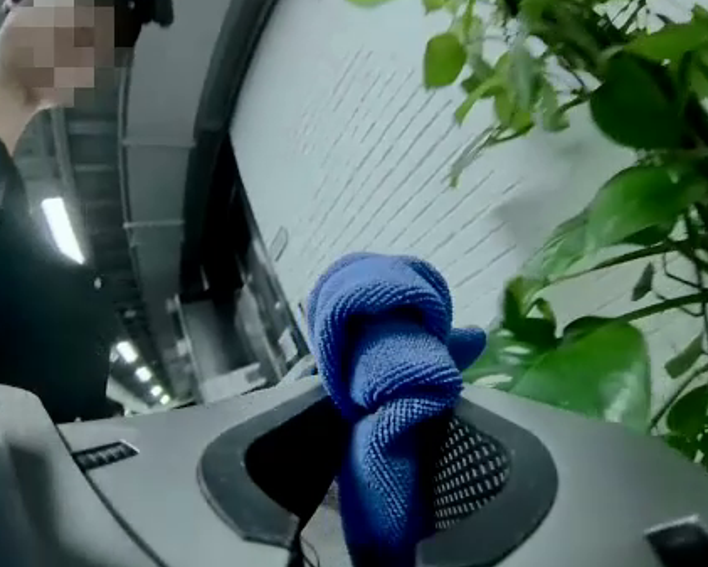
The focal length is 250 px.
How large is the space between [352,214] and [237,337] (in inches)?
114.01

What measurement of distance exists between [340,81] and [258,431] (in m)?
1.31

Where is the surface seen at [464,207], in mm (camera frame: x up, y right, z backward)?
(228, 340, -709)

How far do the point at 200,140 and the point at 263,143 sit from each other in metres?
1.11

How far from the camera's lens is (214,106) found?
1876 mm

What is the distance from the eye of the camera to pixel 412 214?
85.8 cm

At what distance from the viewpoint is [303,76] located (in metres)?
1.14

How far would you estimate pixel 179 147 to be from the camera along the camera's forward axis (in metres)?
1.79

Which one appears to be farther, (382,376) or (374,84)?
(374,84)

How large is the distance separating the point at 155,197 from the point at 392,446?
2995 millimetres

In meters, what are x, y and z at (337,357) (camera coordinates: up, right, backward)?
(-0.024, -0.006, -0.083)

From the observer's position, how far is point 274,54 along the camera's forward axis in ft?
4.33

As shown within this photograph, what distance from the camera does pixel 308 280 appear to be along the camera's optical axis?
57.56 inches

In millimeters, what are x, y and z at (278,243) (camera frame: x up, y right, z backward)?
(260, -506, -1662)

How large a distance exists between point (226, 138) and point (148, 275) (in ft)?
7.17

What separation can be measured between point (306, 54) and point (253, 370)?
3.33 meters

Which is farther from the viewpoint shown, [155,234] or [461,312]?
[155,234]

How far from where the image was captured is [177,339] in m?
3.14

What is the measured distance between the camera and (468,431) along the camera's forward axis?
68 millimetres

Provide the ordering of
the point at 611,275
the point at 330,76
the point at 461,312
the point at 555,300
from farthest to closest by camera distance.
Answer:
the point at 330,76 > the point at 461,312 > the point at 555,300 > the point at 611,275

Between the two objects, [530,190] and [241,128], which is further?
[241,128]

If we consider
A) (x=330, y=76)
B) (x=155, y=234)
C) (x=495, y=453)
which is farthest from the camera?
(x=155, y=234)

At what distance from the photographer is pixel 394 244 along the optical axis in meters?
0.95
